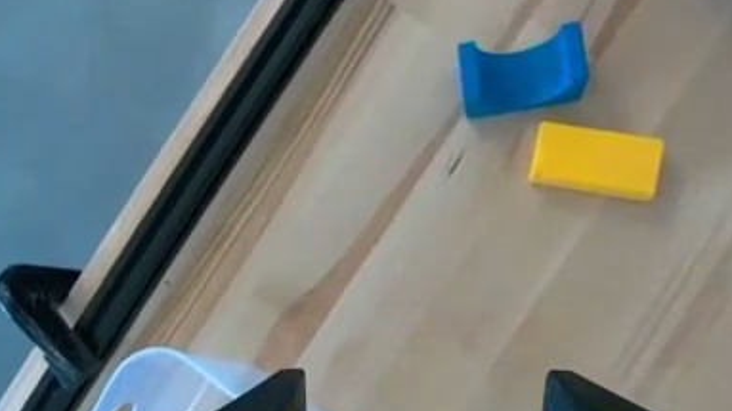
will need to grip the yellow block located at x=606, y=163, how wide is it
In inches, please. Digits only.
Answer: 1.2
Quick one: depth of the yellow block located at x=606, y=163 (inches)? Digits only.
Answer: 12.1
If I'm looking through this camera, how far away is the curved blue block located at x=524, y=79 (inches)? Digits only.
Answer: 12.7
